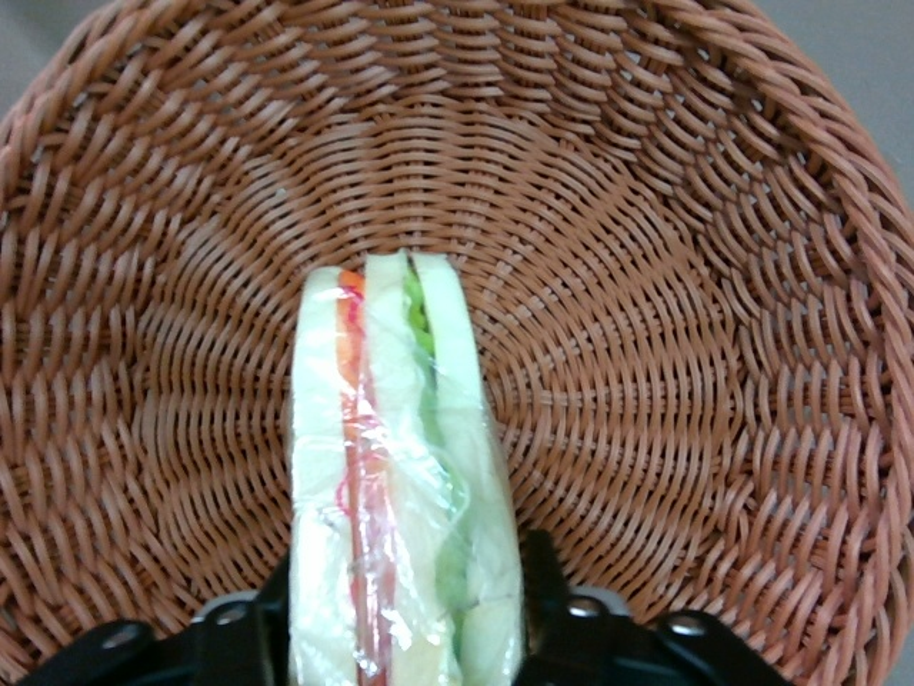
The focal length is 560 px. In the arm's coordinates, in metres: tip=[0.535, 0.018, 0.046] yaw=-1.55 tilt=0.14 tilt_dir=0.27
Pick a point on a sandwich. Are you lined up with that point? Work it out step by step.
Sandwich: at (402, 488)
Going straight down, the gripper lands at: (420, 528)
Gap right in the picture ≈ 0.002 m
Gap up in the picture ≈ 0.025 m
Picture right, in the arm's axes = (cos(yaw), sin(yaw)) = (cos(-1.55), sin(-1.55)) = (0.021, -1.000)
Picture up, in the arm's axes = (-sin(yaw), cos(yaw)) = (1.000, 0.021)
Move = gap right × picture right + gap up × picture up = 0.002 × (0.021, -1.000) + 0.025 × (1.000, 0.021) = (0.025, -0.001) m
Goal = tip + move = (0.535, 0.018) + (0.025, -0.001) = (0.560, 0.017) m
Distance to move = √(0.025² + (-0.001)²) = 0.025 m
Lined up (within 0.02 m)? 0.025 ≥ 0.02, so no
